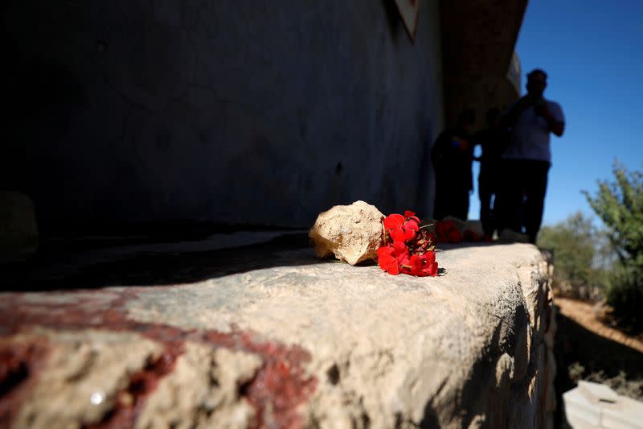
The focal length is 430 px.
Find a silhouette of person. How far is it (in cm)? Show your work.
Position in the image: (528, 155)
Opposite edges: (518, 231), (539, 70)
Size in the image = sqrt((539 - 518)^2 + (231 - 70)^2) = 162 px
Real size: about 162.6 cm
Distance = focal length * real size / size in the image = 430 * 162.6 / 162 = 431.6 cm
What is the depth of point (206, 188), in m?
2.542
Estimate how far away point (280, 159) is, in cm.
303.9
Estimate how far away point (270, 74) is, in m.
2.886
